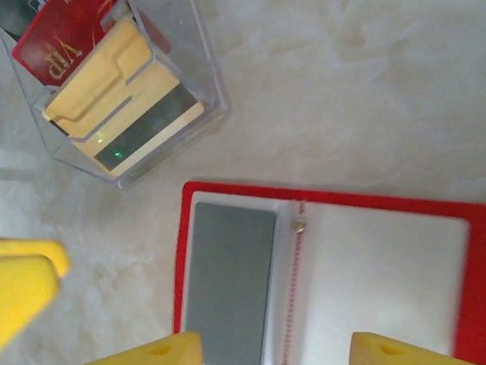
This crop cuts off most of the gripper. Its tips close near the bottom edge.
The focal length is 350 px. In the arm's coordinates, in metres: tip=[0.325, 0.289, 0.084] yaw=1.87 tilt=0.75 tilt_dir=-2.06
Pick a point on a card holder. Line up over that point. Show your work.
Card holder: pixel (381, 294)
Where the gripper would land: (356, 309)
Gap right in the picture ≈ 0.011 m
Gap up in the picture ≈ 0.007 m
Picture right, in the arm's axes = (cos(yaw), sin(yaw)) = (cos(1.87), sin(1.87)) = (-0.295, 0.956)
Picture up, in the arm's axes = (-sin(yaw), cos(yaw)) = (-0.956, -0.295)
Move = gap right · picture right + gap up · picture up = 0.011 · (-0.295, 0.956) + 0.007 · (-0.956, -0.295) = (-0.010, 0.008) m
Goal = tip + move = (0.325, 0.289) + (-0.010, 0.008) = (0.315, 0.297) m
Distance to move = √((-0.010)² + 0.008²) = 0.013 m
Lined up already (within 0.02 m)? 0.013 < 0.02, so yes
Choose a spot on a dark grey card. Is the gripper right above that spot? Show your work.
Dark grey card: pixel (230, 289)
Where the gripper would land: (356, 309)
Gap right in the picture ≈ -0.063 m
Gap up in the picture ≈ 0.004 m
Picture right, in the arm's axes = (cos(yaw), sin(yaw)) = (cos(1.87), sin(1.87)) = (-0.295, 0.956)
Picture up, in the arm's axes = (-sin(yaw), cos(yaw)) = (-0.956, -0.295)
Move = gap right · picture right + gap up · picture up = -0.063 · (-0.295, 0.956) + 0.004 · (-0.956, -0.295) = (0.015, -0.061) m
Goal = tip + move = (0.325, 0.289) + (0.015, -0.061) = (0.340, 0.228) m
Distance to move = √(0.015² + (-0.061)²) = 0.063 m
Lined up (within 0.02 m)? 0.063 ≥ 0.02, so no
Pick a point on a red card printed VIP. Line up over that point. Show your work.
Red card printed VIP: pixel (52, 44)
Where the gripper would land: (356, 309)
Gap right in the picture ≈ -0.158 m
Gap up in the picture ≈ 0.140 m
Picture right, in the arm's axes = (cos(yaw), sin(yaw)) = (cos(1.87), sin(1.87)) = (-0.295, 0.956)
Picture up, in the arm's axes = (-sin(yaw), cos(yaw)) = (-0.956, -0.295)
Move = gap right · picture right + gap up · picture up = -0.158 · (-0.295, 0.956) + 0.140 · (-0.956, -0.295) = (-0.087, -0.192) m
Goal = tip + move = (0.325, 0.289) + (-0.087, -0.192) = (0.238, 0.097) m
Distance to move = √((-0.087)² + (-0.192)²) = 0.211 m
Lined up already (within 0.02 m)? 0.211 ≥ 0.02, so no
